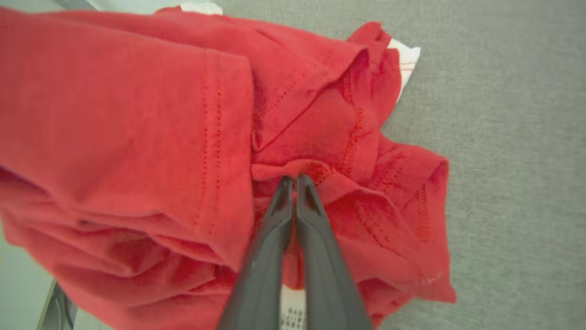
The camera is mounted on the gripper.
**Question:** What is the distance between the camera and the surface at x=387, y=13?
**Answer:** 166 mm

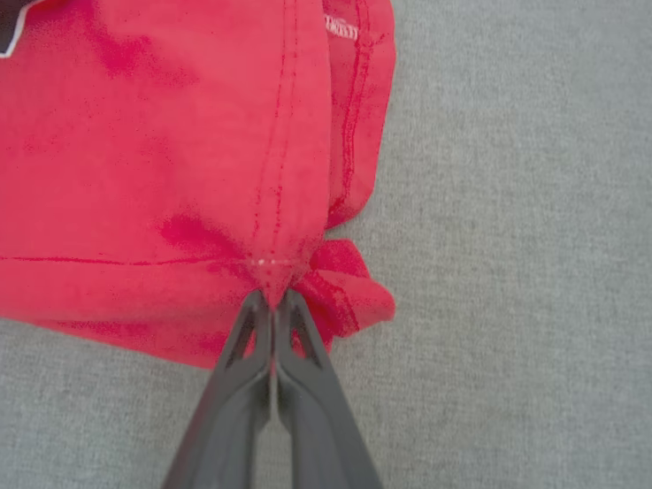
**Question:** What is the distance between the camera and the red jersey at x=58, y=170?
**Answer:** 152 mm

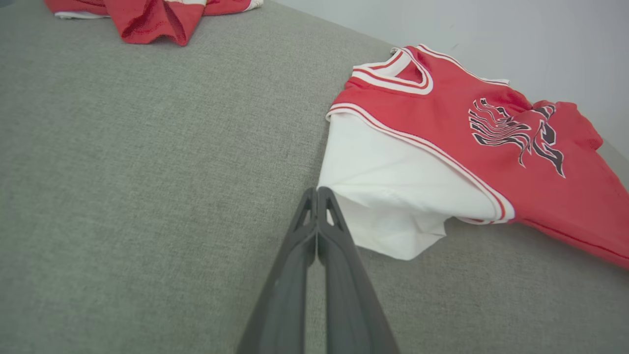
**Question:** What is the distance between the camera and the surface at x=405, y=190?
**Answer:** 154 mm

